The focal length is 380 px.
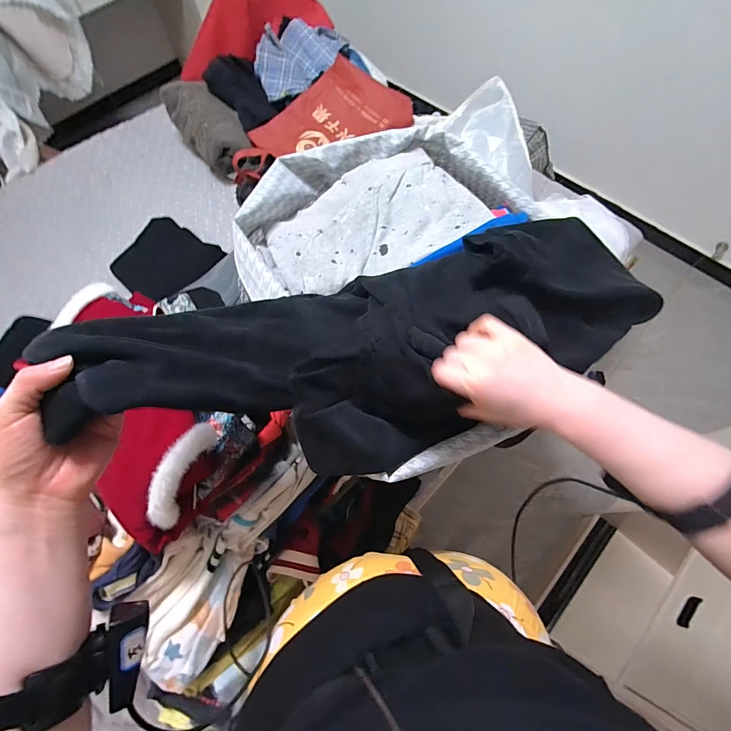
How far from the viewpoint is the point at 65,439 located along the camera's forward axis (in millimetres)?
280

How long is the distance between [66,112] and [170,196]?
819 mm

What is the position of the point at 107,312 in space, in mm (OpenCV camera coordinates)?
(-413, -85, 605)

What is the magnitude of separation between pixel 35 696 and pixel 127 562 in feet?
1.167

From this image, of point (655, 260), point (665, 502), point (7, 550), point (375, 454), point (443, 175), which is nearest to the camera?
point (7, 550)

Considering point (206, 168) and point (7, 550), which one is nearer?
point (7, 550)

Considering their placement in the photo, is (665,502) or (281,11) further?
(281,11)

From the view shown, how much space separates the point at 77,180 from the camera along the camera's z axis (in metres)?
1.381

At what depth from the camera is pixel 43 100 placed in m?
1.544

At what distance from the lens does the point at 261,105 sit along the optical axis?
1215 mm

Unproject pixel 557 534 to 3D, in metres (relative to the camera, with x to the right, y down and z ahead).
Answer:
(0.737, 0.650, 1.454)

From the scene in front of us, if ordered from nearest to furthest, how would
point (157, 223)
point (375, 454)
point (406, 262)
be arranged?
point (375, 454) → point (406, 262) → point (157, 223)

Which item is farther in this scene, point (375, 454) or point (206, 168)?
point (206, 168)

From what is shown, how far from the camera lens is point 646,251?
1844 mm

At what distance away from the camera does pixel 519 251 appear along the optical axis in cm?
43.5

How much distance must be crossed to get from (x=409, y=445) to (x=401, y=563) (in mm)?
149

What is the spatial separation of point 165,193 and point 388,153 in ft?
3.483

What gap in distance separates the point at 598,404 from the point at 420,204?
1.365 feet

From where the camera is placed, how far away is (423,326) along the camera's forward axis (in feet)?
1.589

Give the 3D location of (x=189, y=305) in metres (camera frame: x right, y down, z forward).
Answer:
(-0.331, -0.112, 0.711)

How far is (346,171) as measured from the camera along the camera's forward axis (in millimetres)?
676

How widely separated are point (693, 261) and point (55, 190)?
8.993ft

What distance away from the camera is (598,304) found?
464 mm
